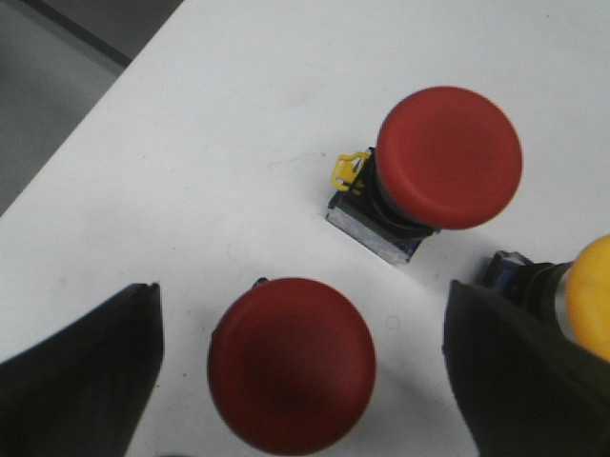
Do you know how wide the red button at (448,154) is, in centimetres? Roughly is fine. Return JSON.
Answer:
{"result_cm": 4}
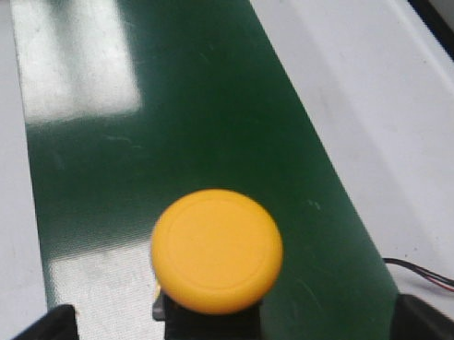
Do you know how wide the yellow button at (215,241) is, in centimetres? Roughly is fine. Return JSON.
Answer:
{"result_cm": 4}
